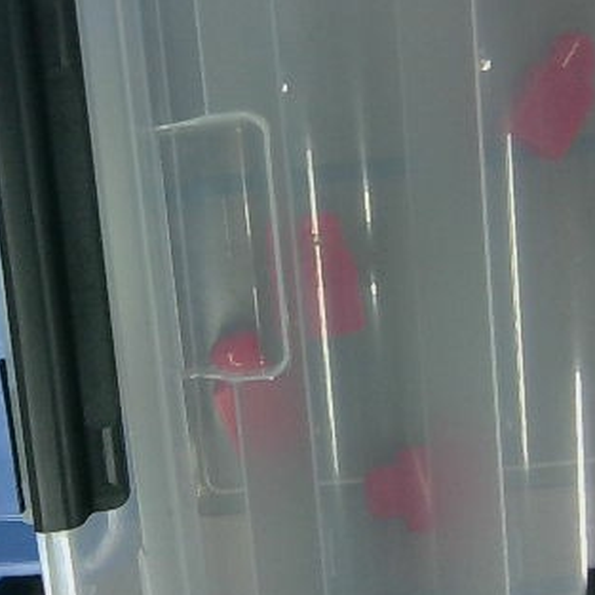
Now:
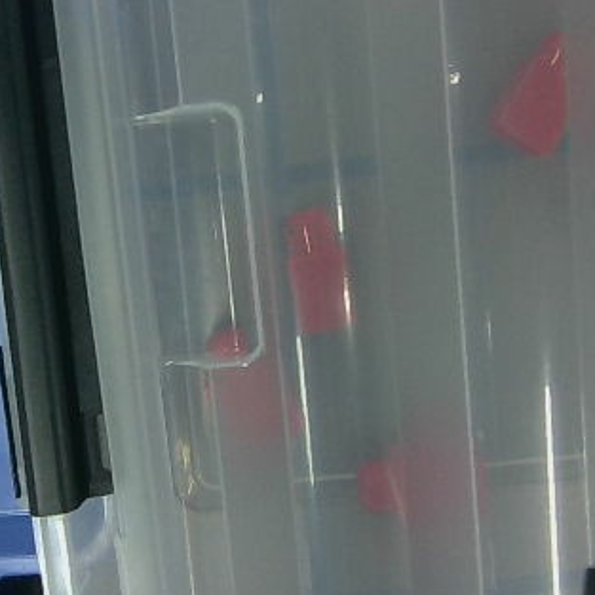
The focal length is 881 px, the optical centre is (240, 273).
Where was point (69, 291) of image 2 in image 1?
[73, 304]
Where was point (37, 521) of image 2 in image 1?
[41, 537]
